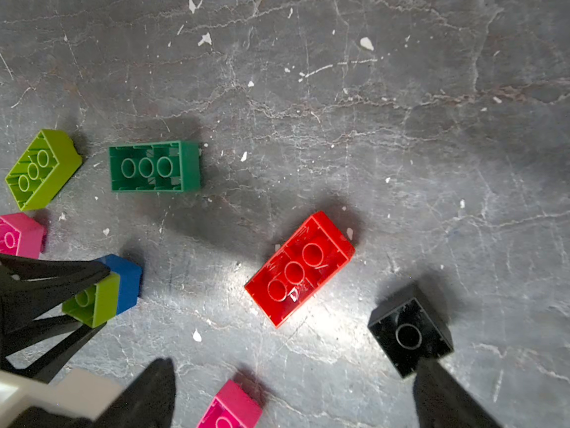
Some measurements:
The pink brick @ (233, 415): move left or right to align with the gripper?
=> right
To get the longer lime green oblong brick @ (48, 162) to the pink brick @ (233, 415), which way does it have to go in the frame: down or up?
=> down
Is the gripper to the right or left of the longer lime green oblong brick @ (48, 162) in the image?
=> right
Say the robot moves its gripper 110 millimetres forward in the direction it's pointing. Would the fingertips end up short of where they'd be level with the pink brick @ (233, 415)?
=> no
Advancing 300 millimetres: do the gripper fingertips pass the longer lime green oblong brick @ (48, 162)?
=> yes
